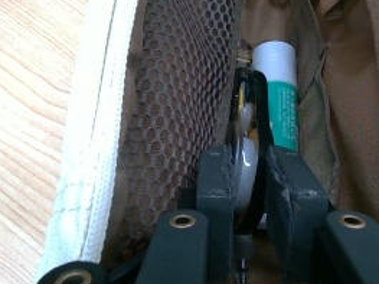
### 4.4 in: is point (208, 215) farther than that from the camera? True or false?
false

### 4 in: is point (94, 280) farther than that from the camera? True or false?
false

### 11 in: is point (5, 162) farther than that from the camera? True or false?
false

### 5 in: is point (178, 245) farther than that from the camera? True or false?
false

### 1.1 in: is point (342, 228) farther than that from the camera? True or false?
true

### 3 in: is point (274, 1) farther than that from the camera? True or false?
true

### What's the depth of point (298, 175) in this frame?
~3.1 in

### Based on this photo, what's the distance between point (274, 1) and point (94, 280)?
~7.6 in

